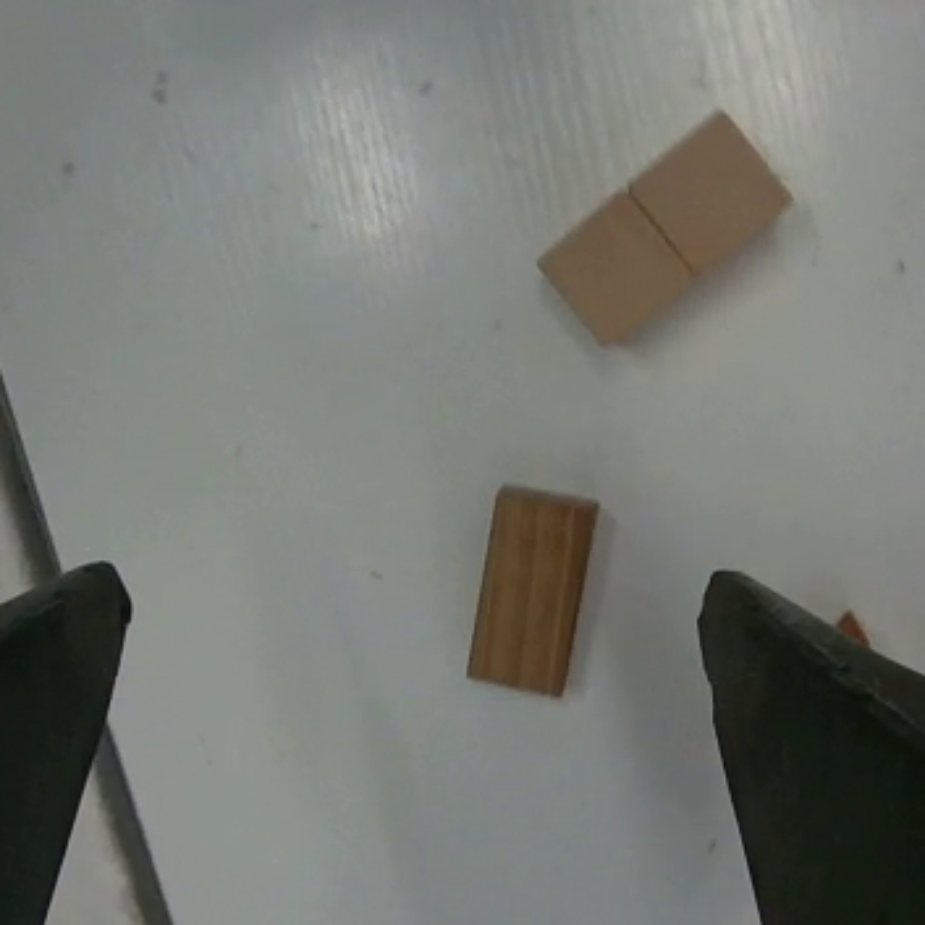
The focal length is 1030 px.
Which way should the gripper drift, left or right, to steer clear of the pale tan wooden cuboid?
left
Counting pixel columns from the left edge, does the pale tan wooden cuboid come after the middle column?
yes
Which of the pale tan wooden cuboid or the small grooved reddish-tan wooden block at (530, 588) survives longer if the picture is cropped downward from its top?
the small grooved reddish-tan wooden block
